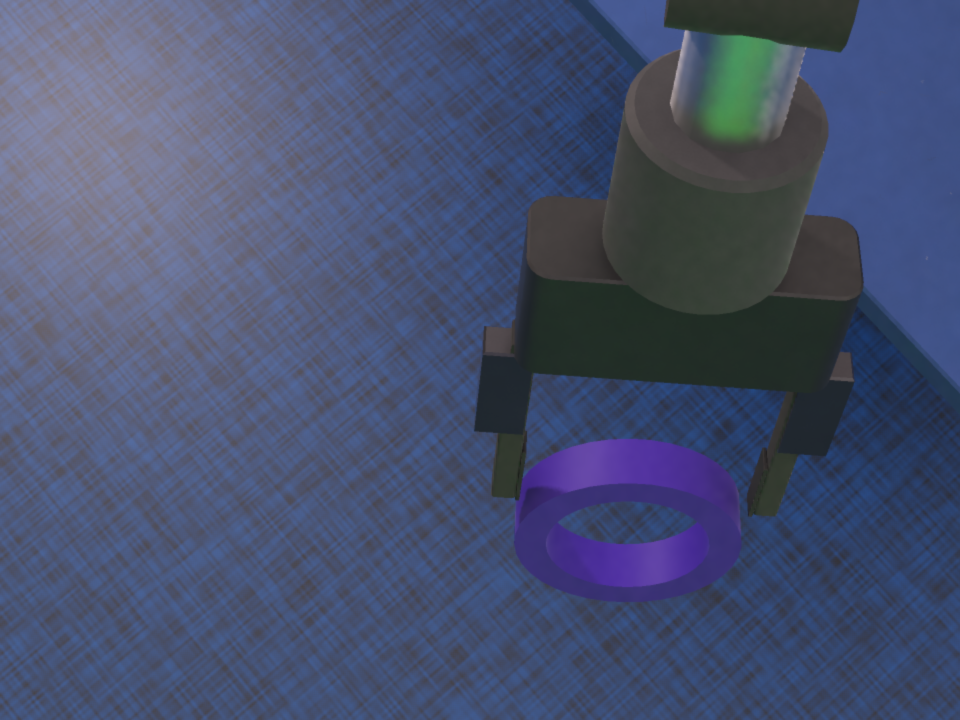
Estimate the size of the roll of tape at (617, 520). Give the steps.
Actual span ≈ 10.2 cm
Endpoints: (515, 520), (739, 520)
Span in the image = 739 - 515 = 224 px
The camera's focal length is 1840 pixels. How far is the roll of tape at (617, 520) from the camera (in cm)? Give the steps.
Depth = focal length × actual span / span in the image = 1840 × 10.2 / 224 = 83.8 cm
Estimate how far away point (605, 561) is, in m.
0.896
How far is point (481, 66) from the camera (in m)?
1.799
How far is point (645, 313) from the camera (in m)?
0.705
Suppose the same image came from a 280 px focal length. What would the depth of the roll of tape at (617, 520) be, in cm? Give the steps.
Depth = focal length × actual span / span in the image = 280 × 10.2 / 224 = 12.8 cm
